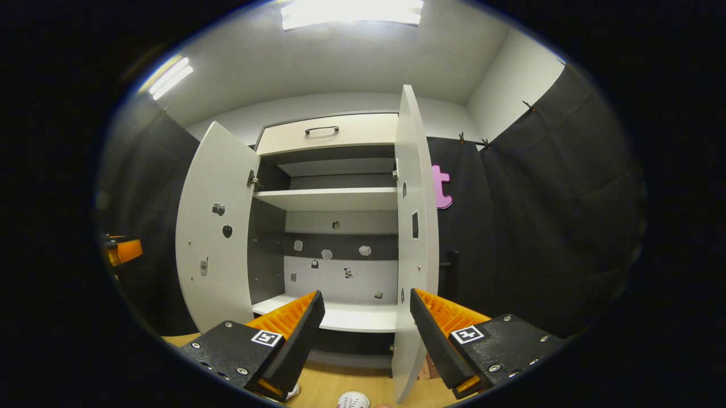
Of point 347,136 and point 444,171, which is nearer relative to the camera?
point 347,136

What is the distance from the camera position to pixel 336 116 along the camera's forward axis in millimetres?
621

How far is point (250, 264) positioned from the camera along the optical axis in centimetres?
52.4

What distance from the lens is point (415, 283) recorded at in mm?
243

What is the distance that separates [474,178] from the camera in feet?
3.135

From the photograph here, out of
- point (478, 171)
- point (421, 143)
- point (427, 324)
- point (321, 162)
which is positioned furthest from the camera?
point (478, 171)

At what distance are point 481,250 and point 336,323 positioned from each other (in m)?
0.836

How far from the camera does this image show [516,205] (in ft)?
2.354

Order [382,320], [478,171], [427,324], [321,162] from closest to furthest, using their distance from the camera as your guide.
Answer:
[427,324], [382,320], [321,162], [478,171]

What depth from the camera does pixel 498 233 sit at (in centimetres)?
83.5

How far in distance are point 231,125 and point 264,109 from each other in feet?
1.768

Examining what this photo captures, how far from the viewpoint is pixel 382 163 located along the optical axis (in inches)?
27.96

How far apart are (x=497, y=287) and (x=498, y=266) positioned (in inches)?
5.73

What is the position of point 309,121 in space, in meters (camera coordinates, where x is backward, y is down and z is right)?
(-0.621, -0.397, -0.222)

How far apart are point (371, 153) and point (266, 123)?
1.894m

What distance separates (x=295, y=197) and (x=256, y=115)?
6.940 feet

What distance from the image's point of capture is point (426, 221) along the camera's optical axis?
210mm

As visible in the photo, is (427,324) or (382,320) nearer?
(427,324)

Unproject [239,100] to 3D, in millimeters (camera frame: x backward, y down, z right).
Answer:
(-1603, -1755, -1788)

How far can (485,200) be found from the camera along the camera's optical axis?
0.906 meters

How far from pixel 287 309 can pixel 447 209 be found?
0.966 metres

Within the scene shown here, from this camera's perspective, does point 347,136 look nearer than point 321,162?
Yes

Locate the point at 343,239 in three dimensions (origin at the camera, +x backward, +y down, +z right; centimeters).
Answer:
(-77.5, 15.2, -9.3)
